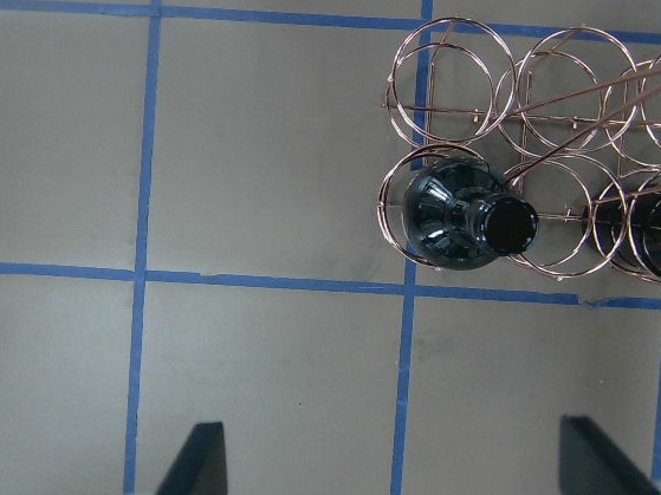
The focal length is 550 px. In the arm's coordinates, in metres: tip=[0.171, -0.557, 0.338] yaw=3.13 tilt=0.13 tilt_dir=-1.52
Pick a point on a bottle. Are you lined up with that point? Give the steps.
Bottle: pixel (446, 194)
Going straight down, the gripper lands at: (366, 305)
Gap right in the picture ~ 0.045 m
Gap up in the picture ~ 0.085 m
Picture right, in the arm's axes = (cos(yaw), sin(yaw)) = (cos(3.13), sin(3.13)) = (-1.000, 0.012)
Picture up, in the arm's axes = (-sin(yaw), cos(yaw)) = (-0.012, -1.000)
Move = gap right * picture right + gap up * picture up = 0.045 * (-1.000, 0.012) + 0.085 * (-0.012, -1.000) = (-0.046, -0.084) m
Goal = tip + move = (0.171, -0.557) + (-0.046, -0.084) = (0.125, -0.641) m
Distance to move = sqrt((-0.046)**2 + (-0.084)**2) = 0.096 m
Lined up (within 0.02 m)? 0.096 >= 0.02, so no
